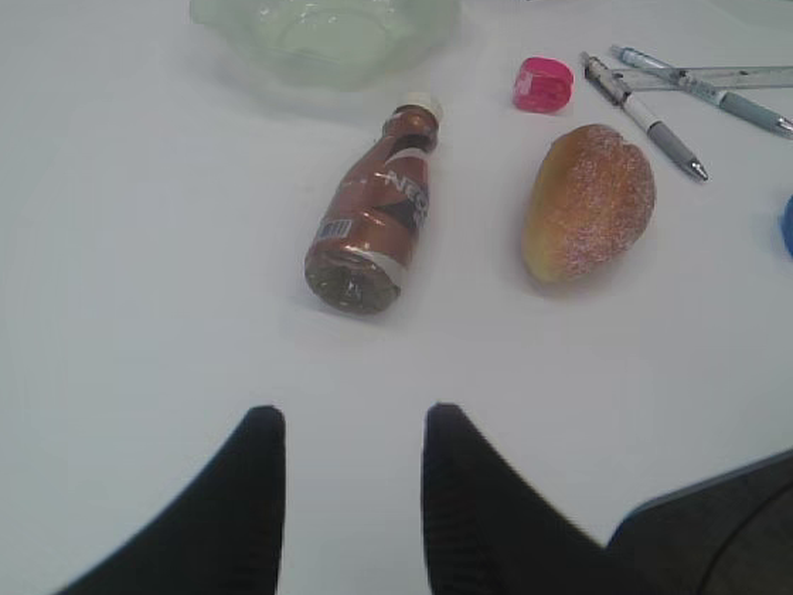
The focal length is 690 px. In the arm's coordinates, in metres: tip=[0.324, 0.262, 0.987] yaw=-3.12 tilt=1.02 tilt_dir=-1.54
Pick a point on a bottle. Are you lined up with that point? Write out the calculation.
Bottle: at (375, 220)
Going straight down, the gripper lands: below the picture
Offset right in the picture: about 0.014 m
Offset up in the picture: about 0.213 m
Picture right, in the arm's axes = (cos(yaw), sin(yaw)) = (cos(-3.12), sin(-3.12)) = (-1.000, -0.022)
Picture up, in the arm's axes = (-sin(yaw), cos(yaw)) = (0.022, -1.000)
Move = offset right * picture right + offset up * picture up = 0.014 * (-1.000, -0.022) + 0.213 * (0.022, -1.000) = (-0.009, -0.213) m
Goal = tip + move = (0.324, 0.262) + (-0.009, -0.213) = (0.315, 0.049) m
Distance to move = sqrt((-0.009)^2 + (-0.213)^2) = 0.213 m
Lined up (within 0.02 m)? 0.213 >= 0.02, so no
